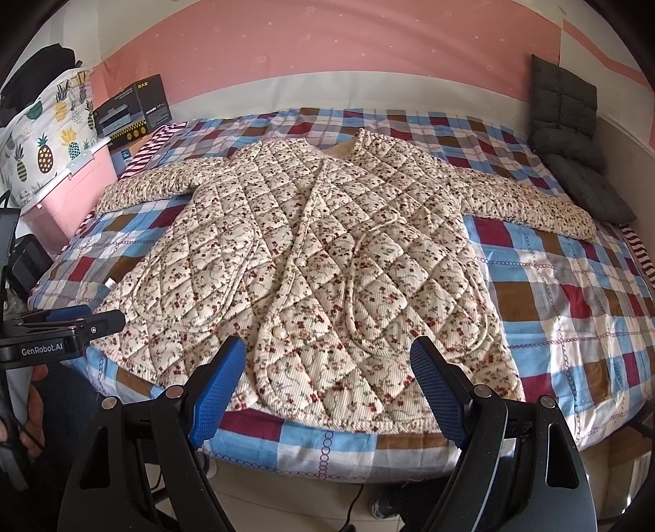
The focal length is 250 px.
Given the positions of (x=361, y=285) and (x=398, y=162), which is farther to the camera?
(x=398, y=162)

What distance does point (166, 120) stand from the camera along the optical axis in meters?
0.811

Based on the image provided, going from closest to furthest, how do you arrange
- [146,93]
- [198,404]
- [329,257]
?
[198,404]
[329,257]
[146,93]

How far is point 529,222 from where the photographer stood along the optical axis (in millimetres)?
367

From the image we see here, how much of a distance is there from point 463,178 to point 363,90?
574 millimetres

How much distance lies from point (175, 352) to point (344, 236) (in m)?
0.251

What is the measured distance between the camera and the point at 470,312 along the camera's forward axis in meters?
0.234

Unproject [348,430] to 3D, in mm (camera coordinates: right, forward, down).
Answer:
(19, 184, 131)

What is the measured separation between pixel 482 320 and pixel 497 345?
3.3 centimetres

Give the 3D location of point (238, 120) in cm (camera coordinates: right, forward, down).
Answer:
(-32.5, 77.5, -57.8)

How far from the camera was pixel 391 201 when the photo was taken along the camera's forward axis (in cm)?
38.1

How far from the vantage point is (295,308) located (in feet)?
0.831

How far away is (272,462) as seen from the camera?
0.188 metres

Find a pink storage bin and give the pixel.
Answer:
(70,192)

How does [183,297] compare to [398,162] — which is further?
[398,162]

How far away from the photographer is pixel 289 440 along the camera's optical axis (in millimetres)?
190

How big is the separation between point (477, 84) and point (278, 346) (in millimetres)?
1047

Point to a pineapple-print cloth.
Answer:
(45, 135)

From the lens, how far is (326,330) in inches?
9.61

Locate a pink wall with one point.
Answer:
(328,49)
